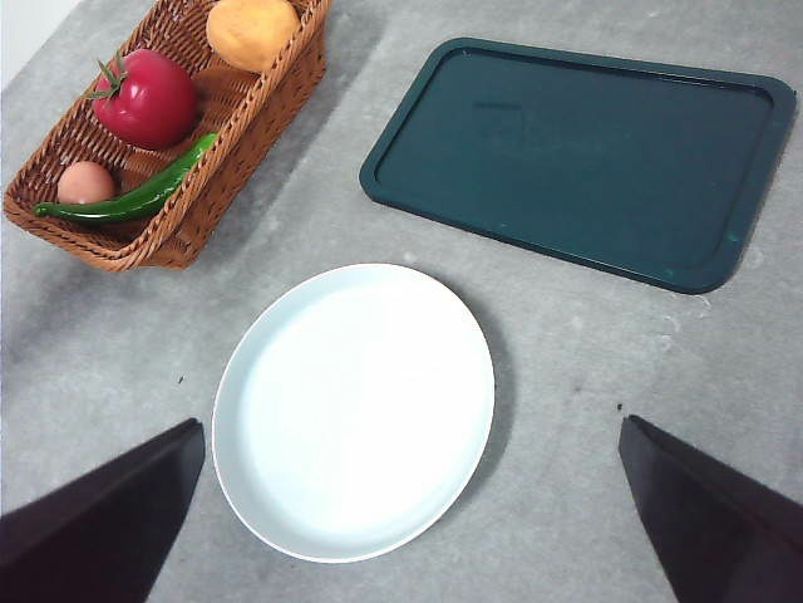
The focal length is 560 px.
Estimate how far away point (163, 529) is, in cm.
10.7
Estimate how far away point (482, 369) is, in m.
0.333
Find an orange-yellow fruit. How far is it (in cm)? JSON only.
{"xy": [252, 30], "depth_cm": 46.4}
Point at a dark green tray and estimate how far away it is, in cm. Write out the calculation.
Location: (577, 156)
Opposite edges: (406, 94), (764, 196)
Apparent span = √((764 − 406)² + (196 − 94)²) = 372 px
Actual span ≈ 26.8 cm
Distance from the camera = focal length × actual span ÷ apparent span = 560 × 26.8 ÷ 372 = 40.3 cm
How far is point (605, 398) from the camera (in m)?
0.319
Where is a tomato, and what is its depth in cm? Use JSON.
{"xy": [146, 99], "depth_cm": 47.4}
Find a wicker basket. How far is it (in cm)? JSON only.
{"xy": [266, 112], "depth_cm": 46.0}
